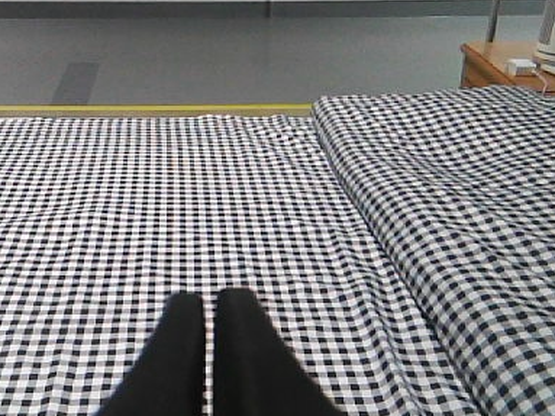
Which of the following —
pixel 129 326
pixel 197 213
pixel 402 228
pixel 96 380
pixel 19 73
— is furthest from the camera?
pixel 19 73

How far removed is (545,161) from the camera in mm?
1176

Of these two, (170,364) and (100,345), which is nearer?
(170,364)

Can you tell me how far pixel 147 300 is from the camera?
92.4 cm

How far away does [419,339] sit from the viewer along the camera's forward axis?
0.885 meters

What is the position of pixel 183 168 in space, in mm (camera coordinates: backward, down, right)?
(-1305, -71, -172)

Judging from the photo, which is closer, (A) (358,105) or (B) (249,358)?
(B) (249,358)

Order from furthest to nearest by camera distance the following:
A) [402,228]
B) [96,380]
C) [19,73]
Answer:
[19,73]
[402,228]
[96,380]

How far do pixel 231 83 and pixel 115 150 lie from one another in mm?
2222

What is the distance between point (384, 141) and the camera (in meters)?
1.312

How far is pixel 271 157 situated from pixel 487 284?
584mm

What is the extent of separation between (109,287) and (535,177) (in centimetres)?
65.5

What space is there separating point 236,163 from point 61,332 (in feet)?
1.837

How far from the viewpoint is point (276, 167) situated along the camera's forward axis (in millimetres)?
1314

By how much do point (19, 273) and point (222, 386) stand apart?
3.072 feet

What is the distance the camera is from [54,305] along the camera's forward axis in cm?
90.6

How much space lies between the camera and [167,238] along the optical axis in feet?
3.520

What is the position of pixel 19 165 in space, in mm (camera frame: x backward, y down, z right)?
(-1291, -76, -476)

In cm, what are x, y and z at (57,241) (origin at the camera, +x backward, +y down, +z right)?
(-104.9, 5.1, -32.7)

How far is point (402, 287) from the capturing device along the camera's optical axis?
974mm

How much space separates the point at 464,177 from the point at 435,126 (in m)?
0.216

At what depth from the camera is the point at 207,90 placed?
3.437 meters

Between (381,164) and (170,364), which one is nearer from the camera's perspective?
(170,364)
